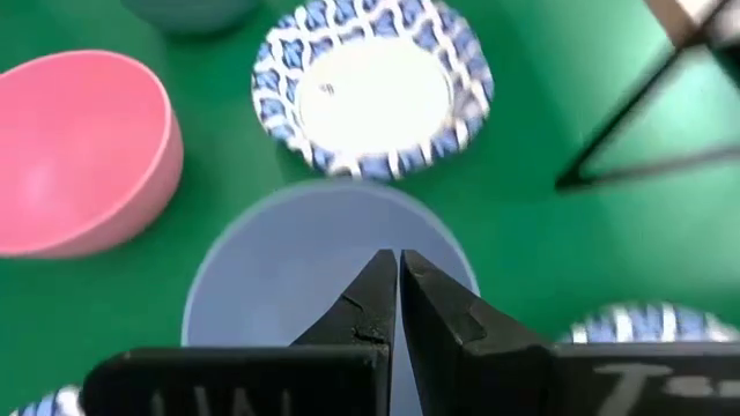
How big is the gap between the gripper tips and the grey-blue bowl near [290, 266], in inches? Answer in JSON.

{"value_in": 5.7}

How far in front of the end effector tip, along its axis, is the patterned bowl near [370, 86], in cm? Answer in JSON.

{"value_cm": 25.4}

